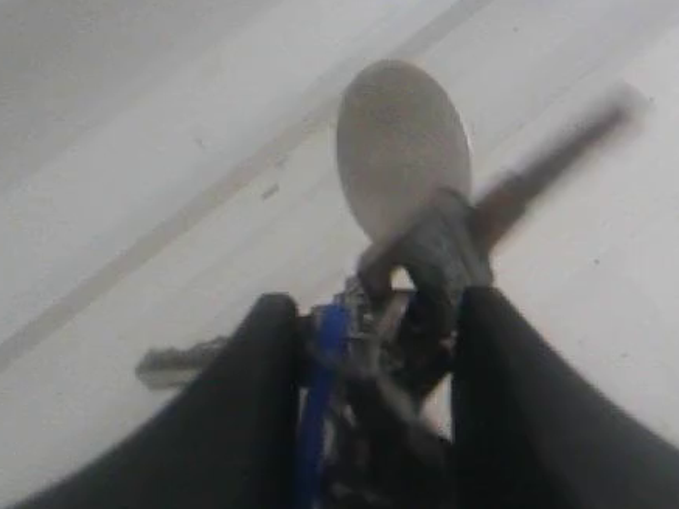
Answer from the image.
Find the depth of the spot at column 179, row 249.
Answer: Looks like 9.0 in.
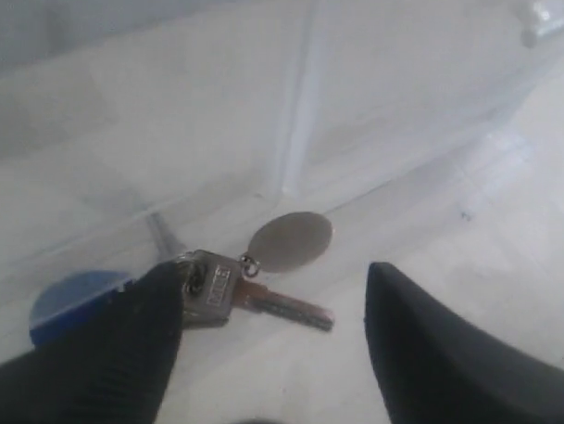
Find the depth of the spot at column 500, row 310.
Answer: Looks like 11.4 in.
